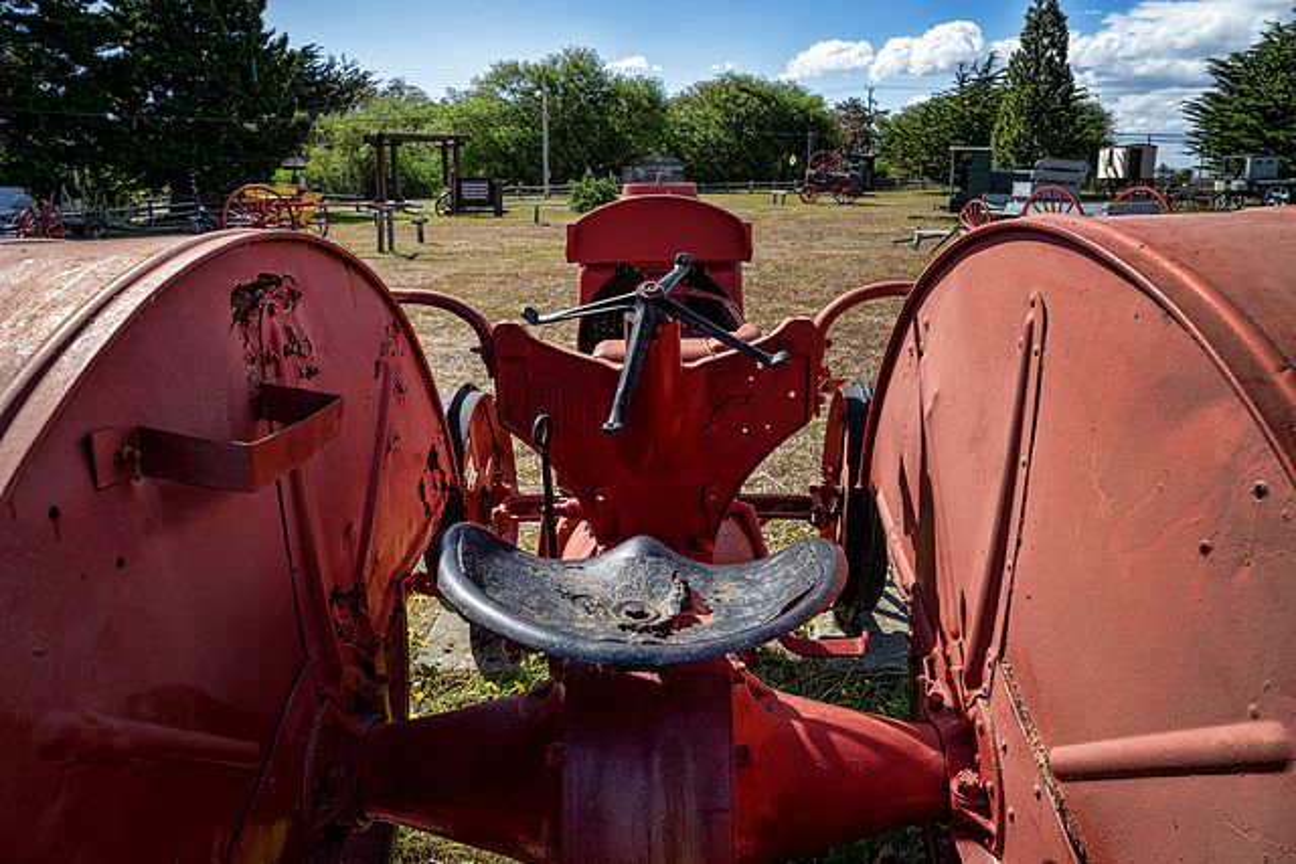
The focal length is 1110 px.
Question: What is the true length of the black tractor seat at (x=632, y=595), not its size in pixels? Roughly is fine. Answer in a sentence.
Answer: Lengthwise, the black tractor seat at (x=632, y=595) comes in at around 0.5 metres.

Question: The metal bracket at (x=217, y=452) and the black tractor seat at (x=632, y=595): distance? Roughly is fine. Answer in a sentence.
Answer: In the real scene, the metal bracket at (x=217, y=452) and the black tractor seat at (x=632, y=595) are separated by 0.5 metres, point to point.

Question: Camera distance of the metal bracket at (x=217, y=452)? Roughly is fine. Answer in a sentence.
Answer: As far as I can tell, the metal bracket at (x=217, y=452) is 1.1 metres from the camera.

